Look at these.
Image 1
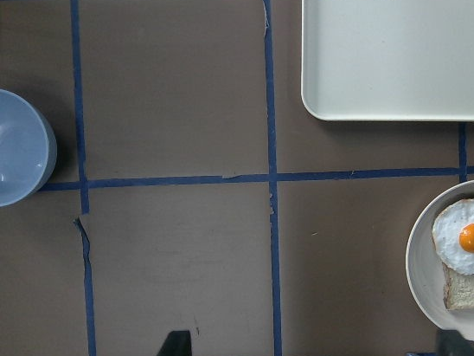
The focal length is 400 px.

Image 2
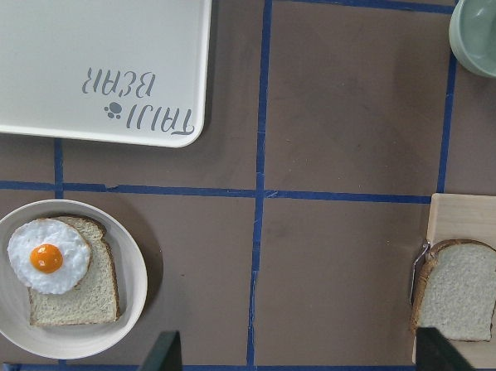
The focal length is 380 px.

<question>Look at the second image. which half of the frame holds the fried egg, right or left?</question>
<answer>Left</answer>
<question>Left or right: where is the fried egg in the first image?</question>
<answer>Right</answer>
